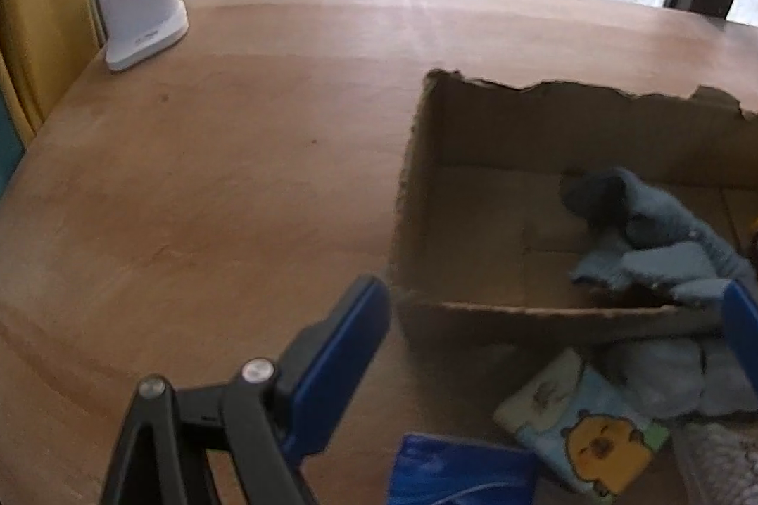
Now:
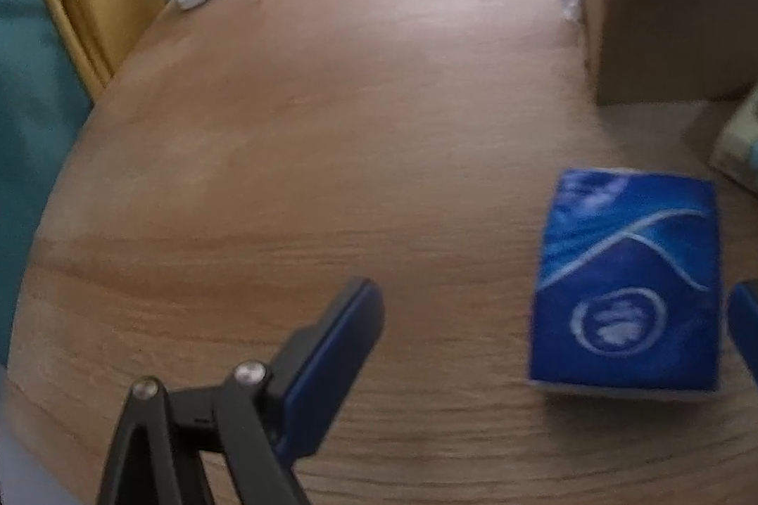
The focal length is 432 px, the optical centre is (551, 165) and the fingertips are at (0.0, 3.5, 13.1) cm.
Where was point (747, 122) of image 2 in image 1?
[522, 406]
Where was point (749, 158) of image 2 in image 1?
[517, 437]
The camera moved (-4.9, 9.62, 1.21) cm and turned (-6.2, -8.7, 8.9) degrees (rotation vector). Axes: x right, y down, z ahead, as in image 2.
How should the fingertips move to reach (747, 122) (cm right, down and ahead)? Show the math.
Match in image 1: (522, 406)
Lens distortion: too large to triangulate
Depth ~ 15.4 cm
Right of the camera ~ 7.6 cm
Down from the camera ~ -1.7 cm
Offset = (right, down, depth) - fingertips = (7.6, -1.7, 15.4) - (0.0, 3.5, 13.1) = (7.6, -5.2, 2.3) cm
Between the fingers? no
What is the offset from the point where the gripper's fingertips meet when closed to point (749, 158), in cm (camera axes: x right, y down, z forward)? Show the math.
Match in image 1: (517, 437)
Lens distortion: too large to triangulate
Depth ~ 15.0 cm
Right of the camera ~ 7.5 cm
Down from the camera ~ -0.3 cm
Offset = (right, down, depth) - fingertips = (7.5, -0.3, 15.0) - (0.0, 3.5, 13.1) = (7.5, -3.8, 1.9) cm
Between the fingers? no
